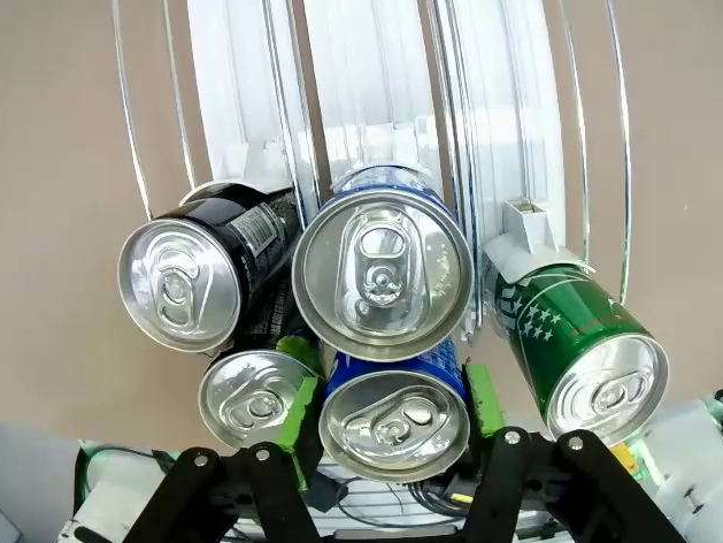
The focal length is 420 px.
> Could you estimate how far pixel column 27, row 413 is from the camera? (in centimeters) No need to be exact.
36 cm
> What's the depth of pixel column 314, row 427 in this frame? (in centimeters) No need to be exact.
14 cm
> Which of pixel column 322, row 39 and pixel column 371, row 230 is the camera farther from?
Pixel column 322, row 39
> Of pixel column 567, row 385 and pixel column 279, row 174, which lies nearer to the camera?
Pixel column 567, row 385
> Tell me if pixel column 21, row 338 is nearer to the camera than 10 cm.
No
